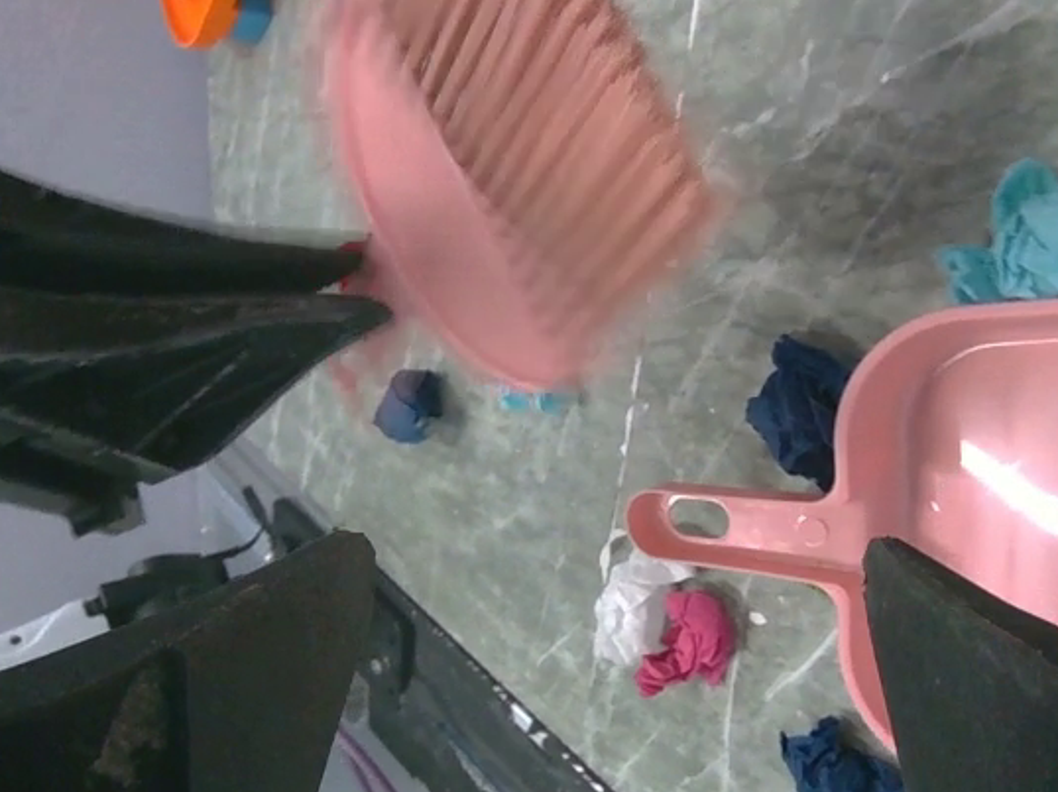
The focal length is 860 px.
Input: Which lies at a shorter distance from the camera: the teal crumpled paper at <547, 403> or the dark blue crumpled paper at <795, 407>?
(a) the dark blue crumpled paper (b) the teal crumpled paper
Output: (a) the dark blue crumpled paper
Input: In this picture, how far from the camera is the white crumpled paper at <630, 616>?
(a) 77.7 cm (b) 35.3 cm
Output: (b) 35.3 cm
